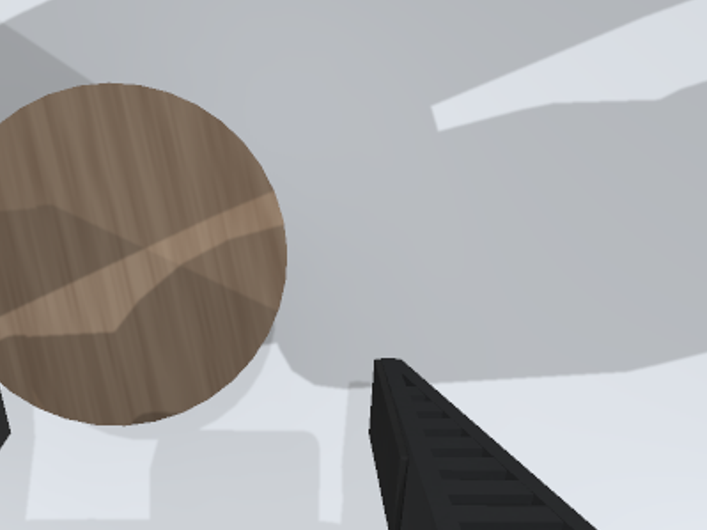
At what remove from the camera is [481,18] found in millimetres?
144

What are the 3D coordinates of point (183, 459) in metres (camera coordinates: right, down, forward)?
(-0.037, 0.043, 0.124)

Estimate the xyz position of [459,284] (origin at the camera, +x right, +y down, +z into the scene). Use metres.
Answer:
(0.023, 0.005, 0.139)

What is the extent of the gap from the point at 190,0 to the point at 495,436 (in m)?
0.12

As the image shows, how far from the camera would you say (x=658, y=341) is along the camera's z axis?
147 mm

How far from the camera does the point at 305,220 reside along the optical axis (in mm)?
133

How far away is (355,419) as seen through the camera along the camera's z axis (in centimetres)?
13.2

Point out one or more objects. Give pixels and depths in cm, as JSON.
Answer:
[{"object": "cylinder", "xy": [114, 254], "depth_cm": 9.2}]

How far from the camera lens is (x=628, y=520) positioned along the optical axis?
0.468 ft

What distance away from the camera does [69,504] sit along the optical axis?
119 millimetres

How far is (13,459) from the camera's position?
117mm

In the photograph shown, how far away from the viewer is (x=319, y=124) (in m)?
0.14
